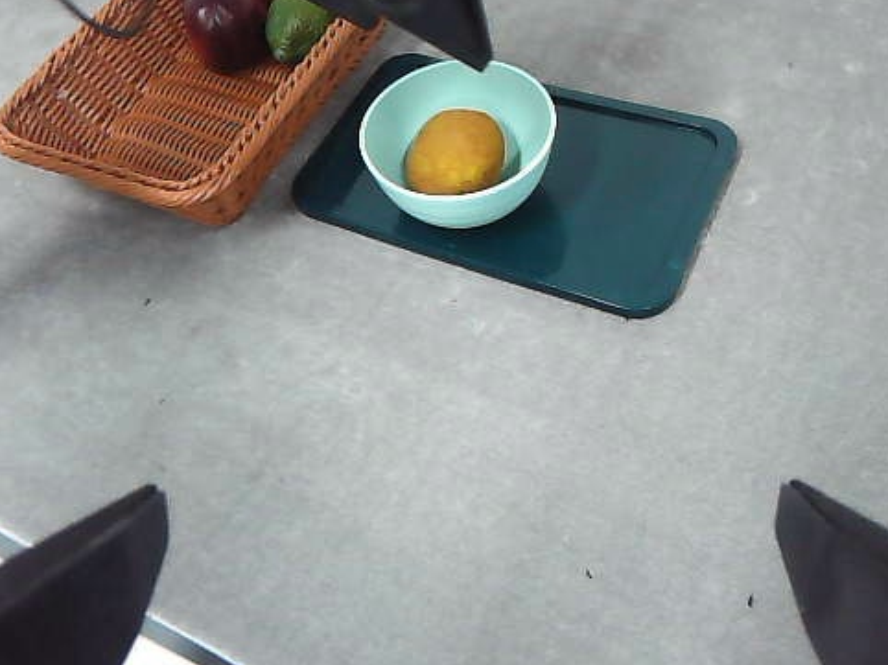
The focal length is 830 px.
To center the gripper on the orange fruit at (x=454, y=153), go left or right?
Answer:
To grasp the orange fruit at (x=454, y=153), the jaws have to slide left.
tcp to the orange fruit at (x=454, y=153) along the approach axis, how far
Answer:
For the fingertips to be even with the orange fruit at (x=454, y=153), the arm must advance 398mm.
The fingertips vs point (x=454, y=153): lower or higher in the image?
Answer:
In the image, the fingertips appear lower than point (x=454, y=153).
